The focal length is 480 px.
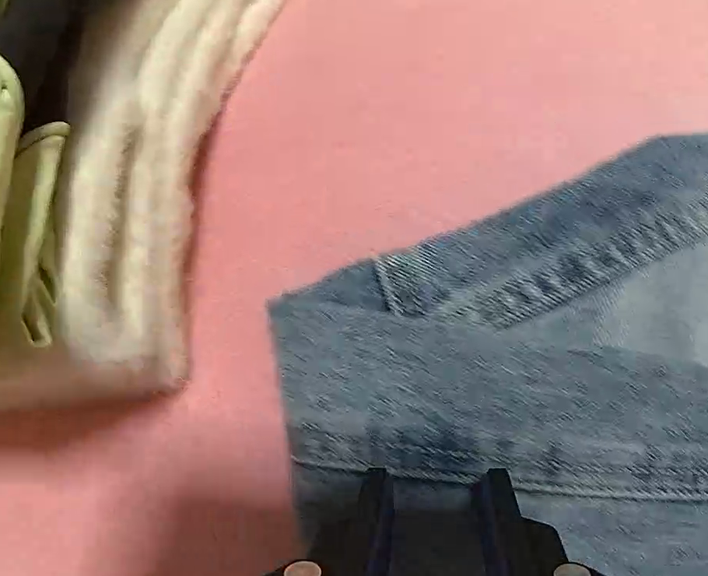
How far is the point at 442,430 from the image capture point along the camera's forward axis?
0.123 meters

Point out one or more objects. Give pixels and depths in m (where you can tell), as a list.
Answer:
- pink bed sheet [509, 32]
- light blue denim garment [704, 335]: 0.123 m

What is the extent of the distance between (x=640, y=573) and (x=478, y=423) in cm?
6.8

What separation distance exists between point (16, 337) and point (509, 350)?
0.139m

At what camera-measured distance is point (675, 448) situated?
0.113 meters

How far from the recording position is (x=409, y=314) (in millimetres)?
135

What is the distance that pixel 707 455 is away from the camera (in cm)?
10.9

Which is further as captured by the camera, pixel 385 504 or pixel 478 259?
pixel 478 259

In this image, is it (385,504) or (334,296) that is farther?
(334,296)

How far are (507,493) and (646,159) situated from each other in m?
0.127

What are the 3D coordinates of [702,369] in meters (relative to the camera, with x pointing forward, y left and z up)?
(0.120, -0.108, -0.022)

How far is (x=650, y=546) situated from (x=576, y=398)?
5.2cm

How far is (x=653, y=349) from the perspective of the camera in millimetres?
126

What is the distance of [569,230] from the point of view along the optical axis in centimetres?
13.9

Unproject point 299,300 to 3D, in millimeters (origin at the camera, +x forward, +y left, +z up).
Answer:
(133, 15, -3)

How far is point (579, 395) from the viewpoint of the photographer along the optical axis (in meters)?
0.124

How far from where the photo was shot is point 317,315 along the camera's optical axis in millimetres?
134
